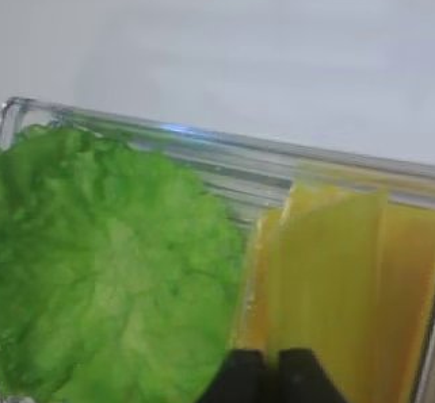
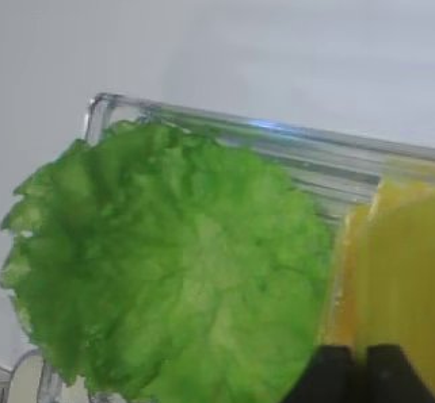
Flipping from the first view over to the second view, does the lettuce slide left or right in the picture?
Right
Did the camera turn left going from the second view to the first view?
No
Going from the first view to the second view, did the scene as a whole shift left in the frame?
No
